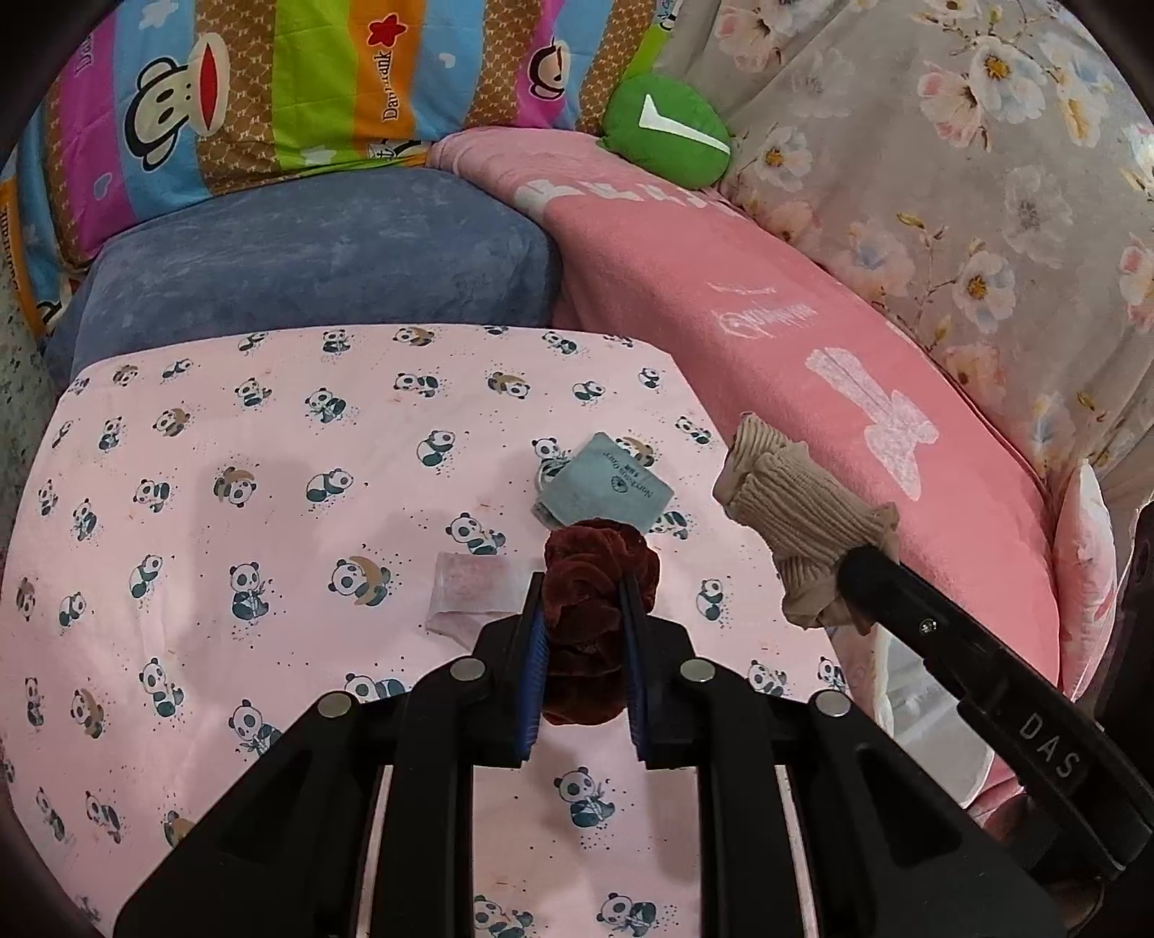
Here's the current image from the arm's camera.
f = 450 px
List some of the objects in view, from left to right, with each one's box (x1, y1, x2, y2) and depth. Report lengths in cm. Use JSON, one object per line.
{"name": "blue cushion", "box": [45, 168, 560, 384], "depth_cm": 46.8}
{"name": "clear plastic packet", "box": [425, 552, 544, 652], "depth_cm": 23.4}
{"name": "pink blanket", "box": [430, 128, 1059, 680], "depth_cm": 48.5}
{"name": "teal pouch", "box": [533, 432, 673, 534], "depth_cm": 32.0}
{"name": "green round pillow", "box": [600, 73, 731, 189], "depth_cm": 83.0}

